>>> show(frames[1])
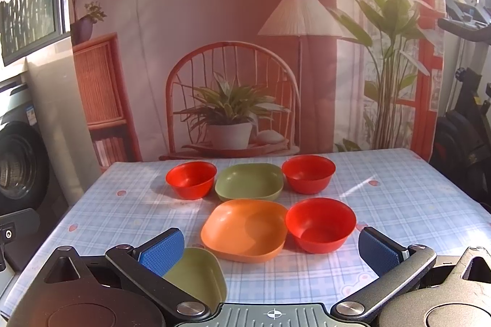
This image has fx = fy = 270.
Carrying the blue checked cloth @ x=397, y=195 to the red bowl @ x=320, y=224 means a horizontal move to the left in the frame.
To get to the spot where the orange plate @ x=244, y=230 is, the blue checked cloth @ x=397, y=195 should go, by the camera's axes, 33 centimeters left, 6 centimeters down and 7 centimeters back.
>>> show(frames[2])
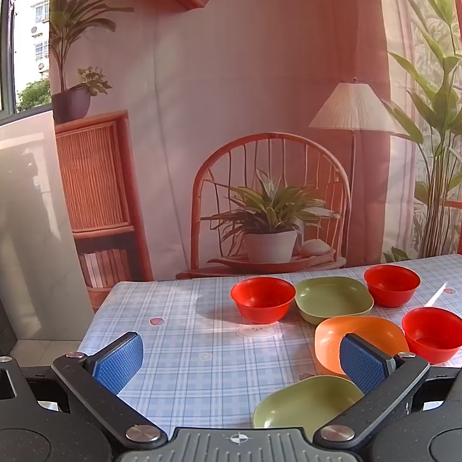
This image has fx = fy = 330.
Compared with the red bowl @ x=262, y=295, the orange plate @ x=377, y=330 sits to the right in the photo.
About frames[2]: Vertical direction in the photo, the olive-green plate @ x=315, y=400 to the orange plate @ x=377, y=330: up.
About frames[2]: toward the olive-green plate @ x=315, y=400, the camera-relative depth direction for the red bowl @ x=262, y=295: closer
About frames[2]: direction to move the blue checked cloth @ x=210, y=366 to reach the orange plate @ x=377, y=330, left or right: right
